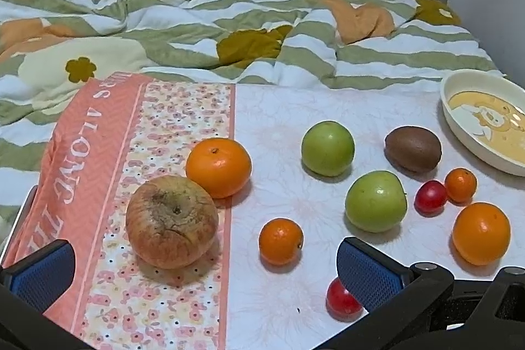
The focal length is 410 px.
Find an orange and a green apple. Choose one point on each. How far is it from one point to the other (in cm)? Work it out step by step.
Orange: pixel (220, 164), depth: about 35.5 cm
Green apple: pixel (326, 147), depth: about 37.4 cm
Difference in the image plane: about 10.2 cm
Depth difference = 37.4 - 35.5 = 1.9 cm
Distance = sqrt(difference in the image plane^2 + depth difference^2) = sqrt(10.2^2 + 1.9^2) = 10.4 cm
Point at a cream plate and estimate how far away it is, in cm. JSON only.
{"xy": [469, 80], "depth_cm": 49.0}
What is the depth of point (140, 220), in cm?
28.9
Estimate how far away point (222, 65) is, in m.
0.88
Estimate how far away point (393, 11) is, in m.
1.06
